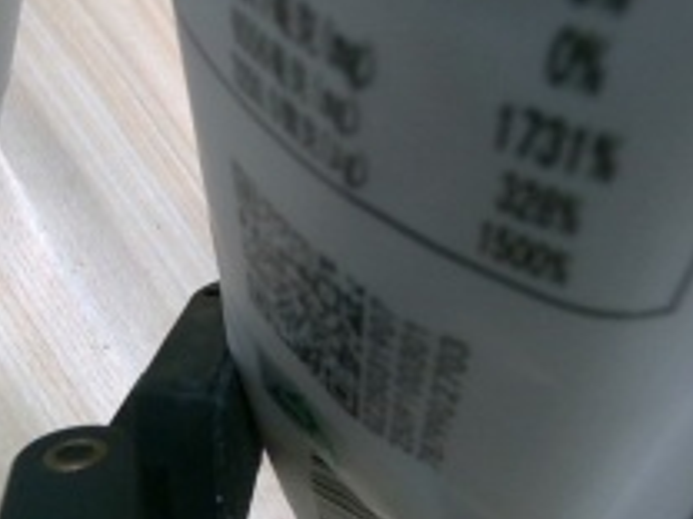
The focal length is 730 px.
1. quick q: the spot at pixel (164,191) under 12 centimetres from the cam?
No
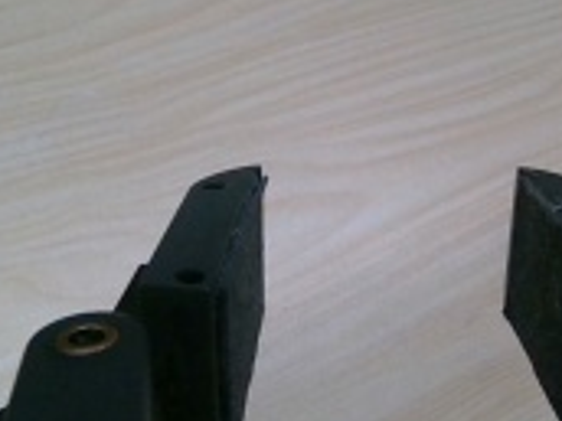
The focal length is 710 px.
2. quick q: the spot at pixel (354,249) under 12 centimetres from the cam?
No
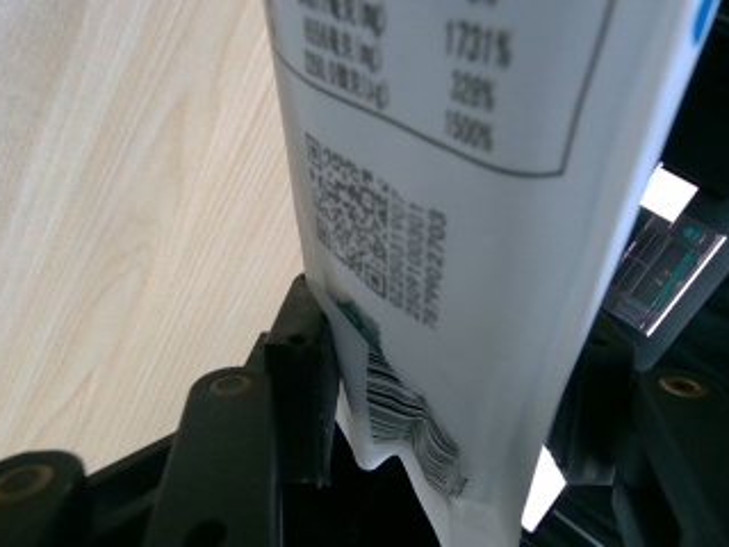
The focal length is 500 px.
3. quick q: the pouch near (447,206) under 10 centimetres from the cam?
Yes
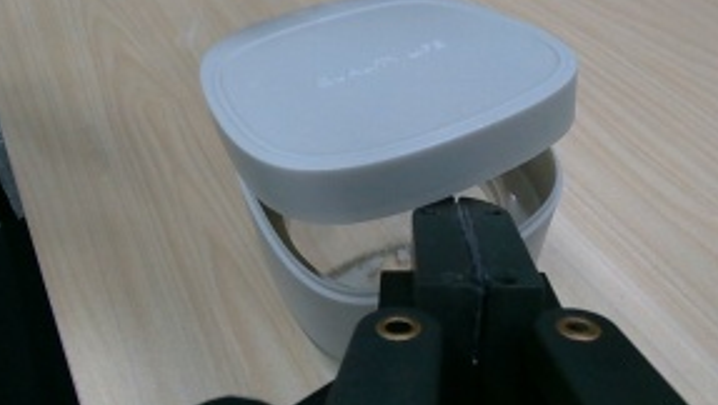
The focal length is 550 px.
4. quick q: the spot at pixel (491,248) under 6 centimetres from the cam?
No
